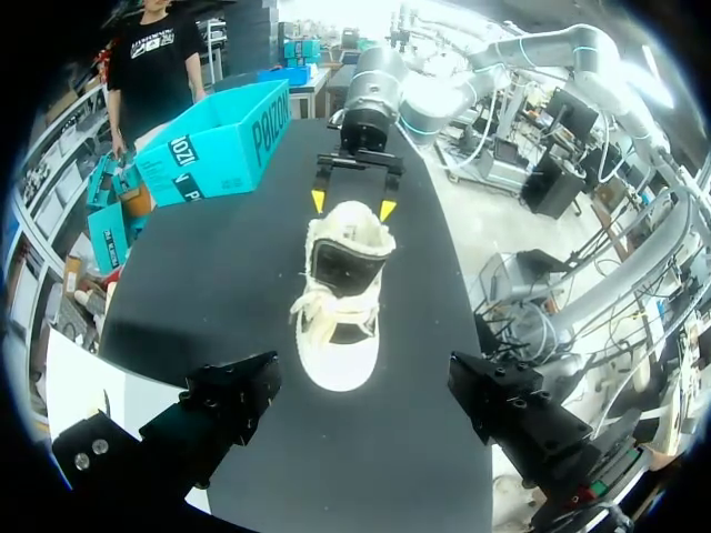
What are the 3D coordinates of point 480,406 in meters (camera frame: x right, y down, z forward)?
(0.047, 0.052, 0.068)

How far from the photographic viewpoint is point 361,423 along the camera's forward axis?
0.250 m

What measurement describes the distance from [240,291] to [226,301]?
0.030 m

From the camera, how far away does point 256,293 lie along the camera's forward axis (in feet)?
1.160

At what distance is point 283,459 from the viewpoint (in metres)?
0.203

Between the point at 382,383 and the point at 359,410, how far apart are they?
0.050 metres

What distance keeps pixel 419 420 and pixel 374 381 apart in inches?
3.31

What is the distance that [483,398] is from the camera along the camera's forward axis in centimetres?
6.8

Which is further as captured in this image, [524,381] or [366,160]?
[366,160]

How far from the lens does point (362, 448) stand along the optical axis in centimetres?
22.7

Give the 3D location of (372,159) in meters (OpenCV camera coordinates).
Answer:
(0.025, -0.152, 0.304)

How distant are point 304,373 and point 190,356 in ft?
0.571

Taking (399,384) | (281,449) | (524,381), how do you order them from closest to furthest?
(524,381) < (281,449) < (399,384)

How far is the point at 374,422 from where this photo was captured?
253mm

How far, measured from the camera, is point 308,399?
0.264 meters

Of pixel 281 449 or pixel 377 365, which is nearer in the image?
pixel 281 449

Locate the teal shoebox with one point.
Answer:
[222,144]

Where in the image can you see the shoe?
[340, 300]

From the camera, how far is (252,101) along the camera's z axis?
55.3cm
